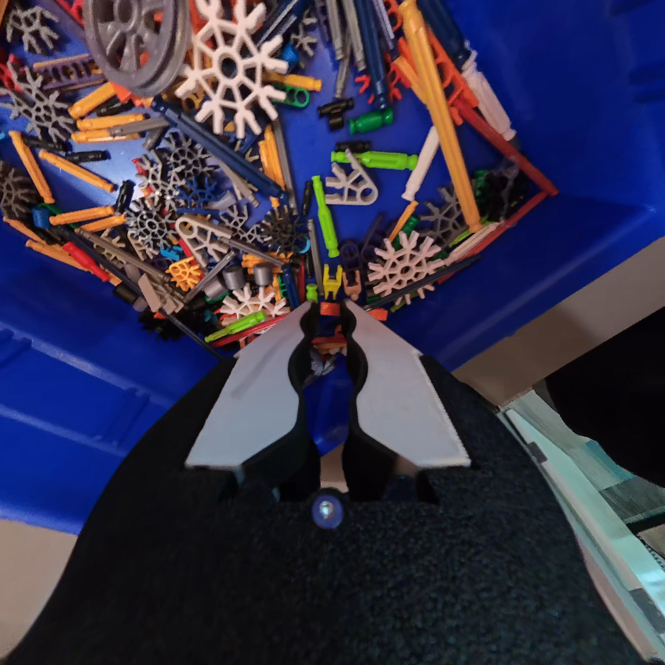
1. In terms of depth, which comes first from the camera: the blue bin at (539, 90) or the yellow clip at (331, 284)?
blue bin
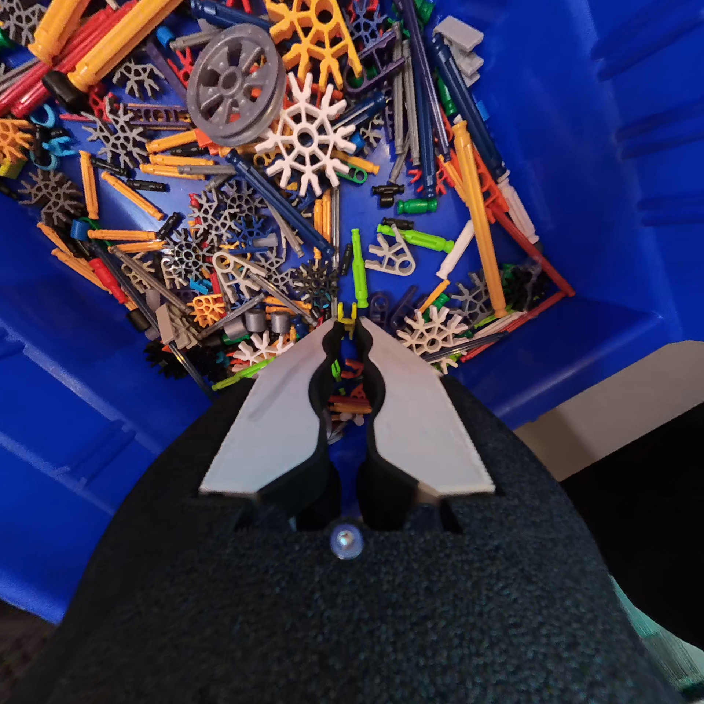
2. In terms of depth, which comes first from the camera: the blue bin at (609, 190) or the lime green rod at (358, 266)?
blue bin
